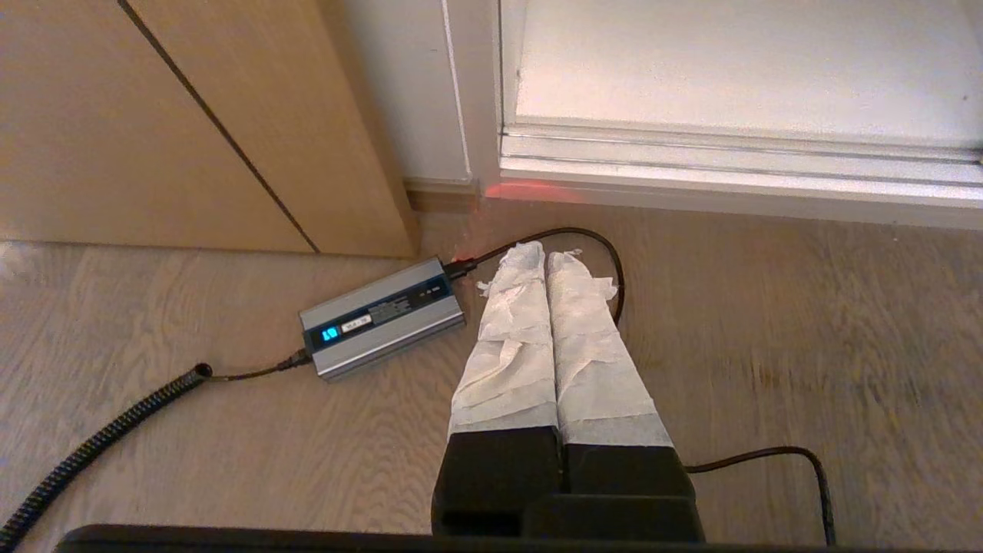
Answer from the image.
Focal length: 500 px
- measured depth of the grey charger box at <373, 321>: 29.1 inches
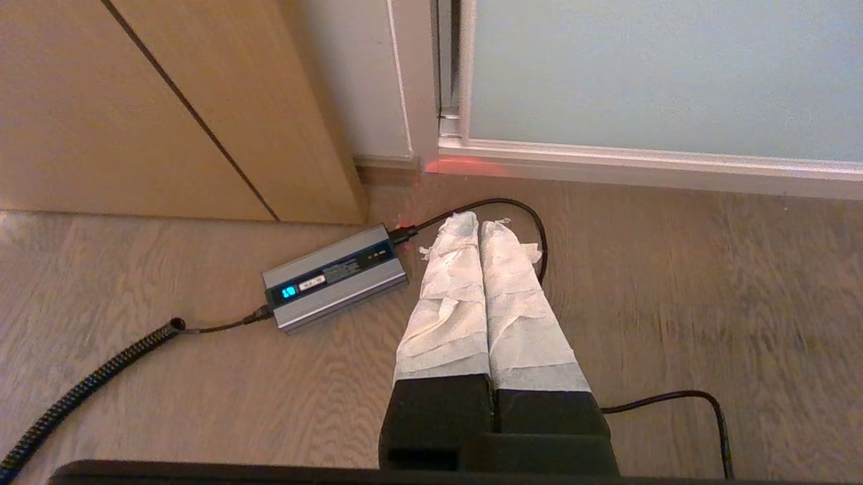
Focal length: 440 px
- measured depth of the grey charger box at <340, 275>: 29.2 inches
